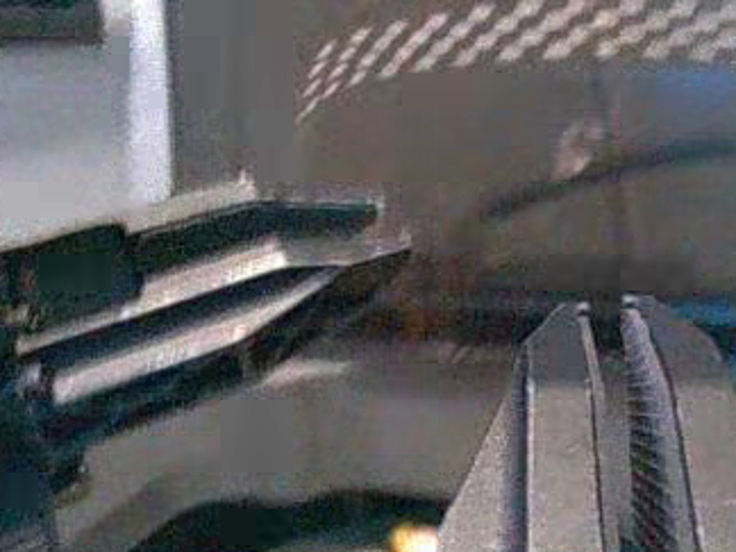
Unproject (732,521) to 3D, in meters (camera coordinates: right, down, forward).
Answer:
(0.029, 0.020, 0.071)

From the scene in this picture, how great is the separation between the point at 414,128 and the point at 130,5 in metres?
0.340

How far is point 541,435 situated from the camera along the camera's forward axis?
80 millimetres

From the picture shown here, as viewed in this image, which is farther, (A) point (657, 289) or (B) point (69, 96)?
(B) point (69, 96)

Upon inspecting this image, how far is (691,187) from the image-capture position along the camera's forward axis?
406mm

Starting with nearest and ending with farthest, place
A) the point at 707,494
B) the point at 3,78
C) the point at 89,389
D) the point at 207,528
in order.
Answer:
the point at 707,494 → the point at 89,389 → the point at 207,528 → the point at 3,78

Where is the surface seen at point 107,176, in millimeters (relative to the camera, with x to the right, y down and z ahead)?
(-193, -77, 719)

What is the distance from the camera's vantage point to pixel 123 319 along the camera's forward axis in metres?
0.183

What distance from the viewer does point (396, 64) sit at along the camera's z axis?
45.8cm

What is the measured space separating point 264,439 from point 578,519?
0.428 m

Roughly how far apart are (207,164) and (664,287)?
25.3 cm

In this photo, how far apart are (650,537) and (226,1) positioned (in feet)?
1.479

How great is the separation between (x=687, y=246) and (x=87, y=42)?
467 millimetres

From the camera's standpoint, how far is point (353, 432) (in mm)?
479

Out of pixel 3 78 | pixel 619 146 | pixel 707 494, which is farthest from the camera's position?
pixel 3 78

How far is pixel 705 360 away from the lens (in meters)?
0.086

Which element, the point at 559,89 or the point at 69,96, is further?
the point at 69,96

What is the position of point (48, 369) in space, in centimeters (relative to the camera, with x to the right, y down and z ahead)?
(-5.8, 1.7, 18.1)

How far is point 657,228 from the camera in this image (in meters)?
0.418

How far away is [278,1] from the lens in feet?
1.552

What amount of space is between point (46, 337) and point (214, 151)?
1.111 feet

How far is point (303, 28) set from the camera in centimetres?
47.2
